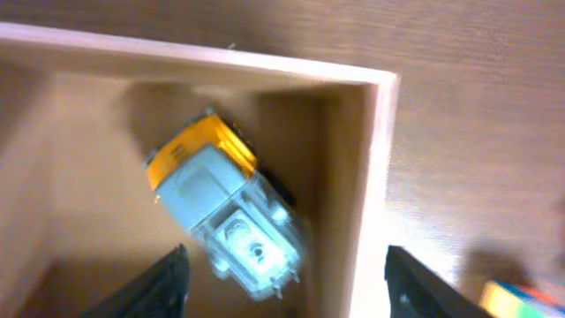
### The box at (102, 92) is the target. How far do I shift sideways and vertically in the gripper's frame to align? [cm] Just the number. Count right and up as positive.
(-12.2, 3.1)

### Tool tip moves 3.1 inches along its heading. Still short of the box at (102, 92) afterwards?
Yes.

